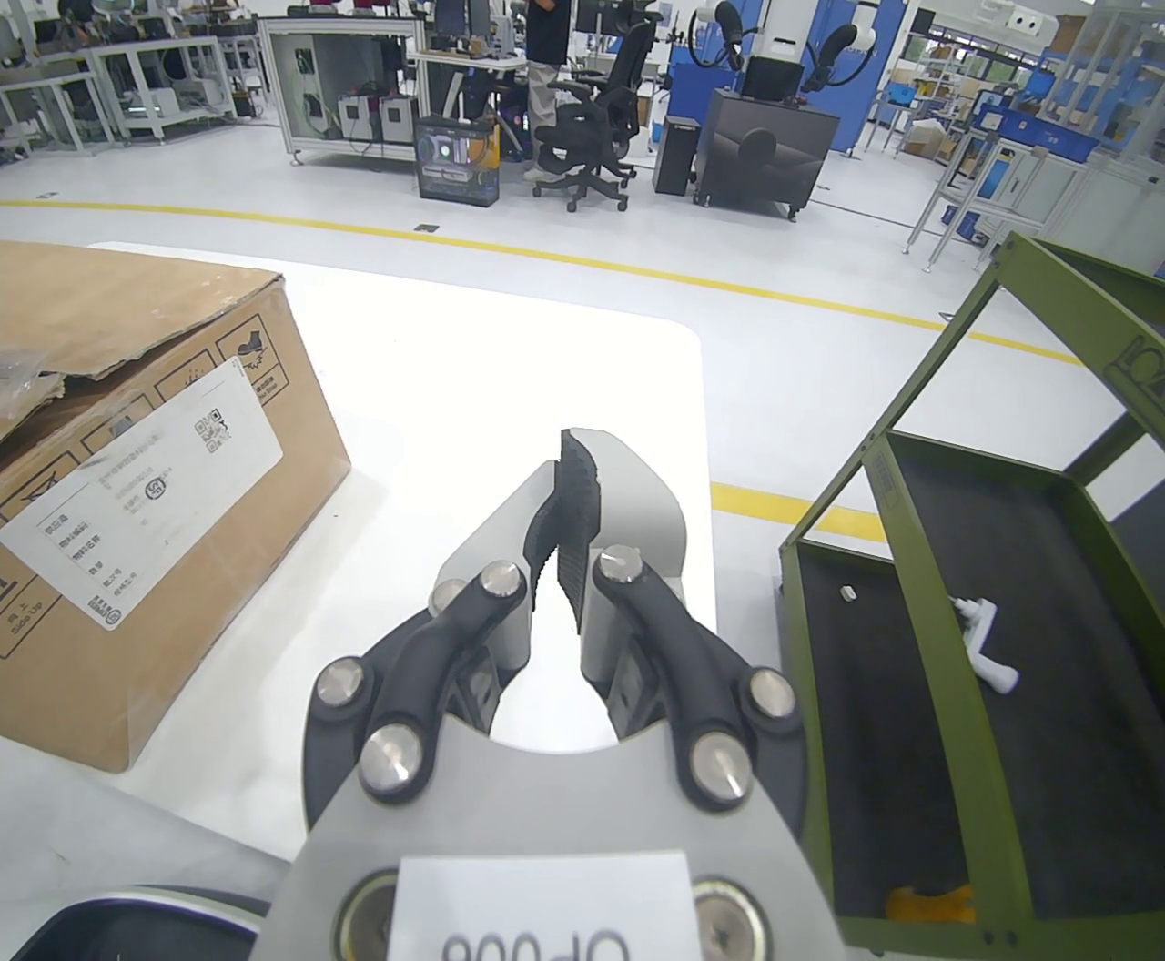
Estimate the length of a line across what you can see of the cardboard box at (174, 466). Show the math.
True span ≈ 25.0 cm
Edges: (174, 260), (174, 696)
Span in the image = 696 - 260 = 436 px
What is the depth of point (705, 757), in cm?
5.6
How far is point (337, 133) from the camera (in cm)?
290.9
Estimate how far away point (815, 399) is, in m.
1.548
